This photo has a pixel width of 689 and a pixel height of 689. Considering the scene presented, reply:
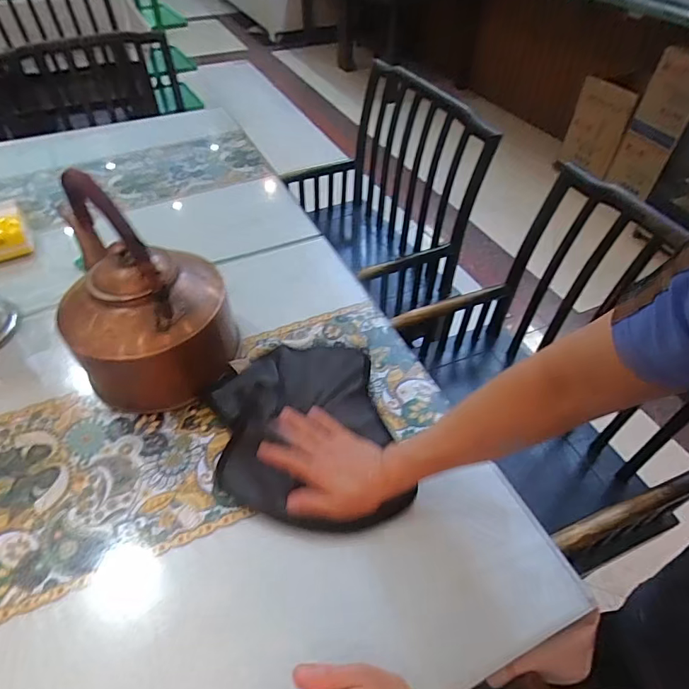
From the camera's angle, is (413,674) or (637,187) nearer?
(413,674)

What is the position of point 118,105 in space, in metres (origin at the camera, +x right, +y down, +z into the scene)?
(-1.173, -1.239, 2.385)

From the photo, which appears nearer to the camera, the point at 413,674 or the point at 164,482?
the point at 413,674

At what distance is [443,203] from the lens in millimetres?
1193

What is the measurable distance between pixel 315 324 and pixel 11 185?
31.06 inches

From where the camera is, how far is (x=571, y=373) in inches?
15.43

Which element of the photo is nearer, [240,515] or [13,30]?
[240,515]

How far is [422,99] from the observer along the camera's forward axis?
1195 millimetres

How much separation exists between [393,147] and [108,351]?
3.958 ft

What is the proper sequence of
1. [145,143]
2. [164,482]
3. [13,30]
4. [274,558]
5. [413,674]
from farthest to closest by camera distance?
[13,30] → [145,143] → [164,482] → [274,558] → [413,674]

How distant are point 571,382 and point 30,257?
882 mm

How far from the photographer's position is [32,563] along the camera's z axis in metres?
0.477

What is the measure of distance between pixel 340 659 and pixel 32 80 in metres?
2.500

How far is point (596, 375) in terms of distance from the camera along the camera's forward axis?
377 millimetres

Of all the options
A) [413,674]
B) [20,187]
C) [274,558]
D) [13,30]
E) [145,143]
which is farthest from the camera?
[13,30]

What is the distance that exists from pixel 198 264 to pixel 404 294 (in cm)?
71.2

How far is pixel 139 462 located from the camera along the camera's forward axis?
554mm

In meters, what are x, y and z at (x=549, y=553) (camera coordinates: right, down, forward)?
(0.221, 0.226, 0.497)

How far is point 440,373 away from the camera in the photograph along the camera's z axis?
3.670 feet

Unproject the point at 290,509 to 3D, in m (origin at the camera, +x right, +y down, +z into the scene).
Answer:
(-0.059, 0.179, 0.498)

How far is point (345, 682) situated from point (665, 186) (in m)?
2.582

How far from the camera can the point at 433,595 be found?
18.70 inches

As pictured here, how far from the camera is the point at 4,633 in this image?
1.431 feet
